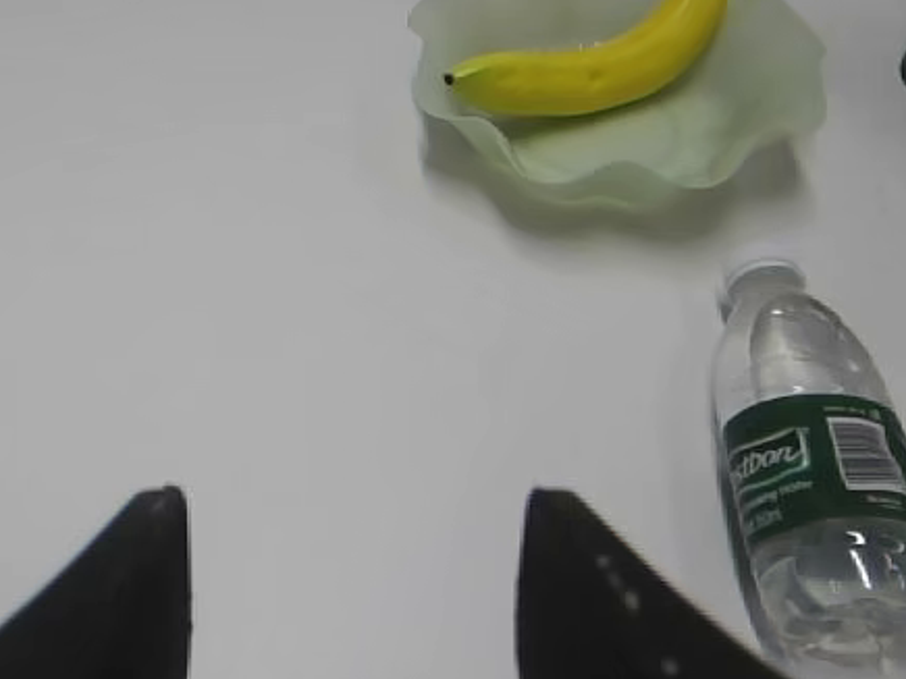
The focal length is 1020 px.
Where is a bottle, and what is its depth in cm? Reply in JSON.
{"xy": [853, 576], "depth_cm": 32.7}
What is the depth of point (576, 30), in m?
0.61
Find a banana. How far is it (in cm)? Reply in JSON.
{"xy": [607, 75], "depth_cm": 54.7}
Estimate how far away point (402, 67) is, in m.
0.60
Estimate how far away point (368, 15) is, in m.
0.64
